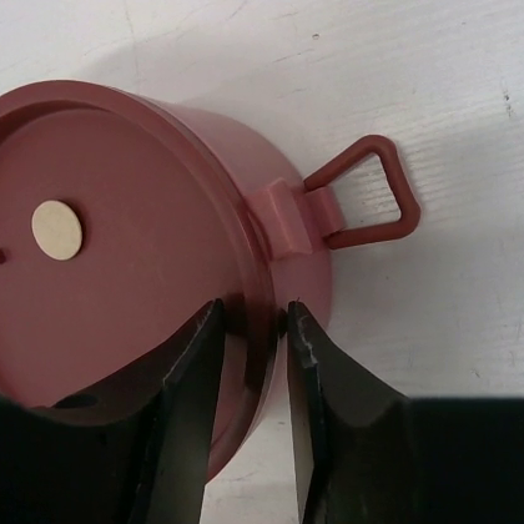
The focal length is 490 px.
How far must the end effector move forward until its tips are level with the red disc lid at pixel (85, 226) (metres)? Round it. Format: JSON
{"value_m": 0.03}
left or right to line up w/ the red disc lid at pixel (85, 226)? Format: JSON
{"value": "left"}
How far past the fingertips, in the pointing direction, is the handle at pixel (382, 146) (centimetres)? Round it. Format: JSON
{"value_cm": 7}
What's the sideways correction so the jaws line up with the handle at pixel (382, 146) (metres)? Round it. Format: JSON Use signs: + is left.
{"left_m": -0.05}
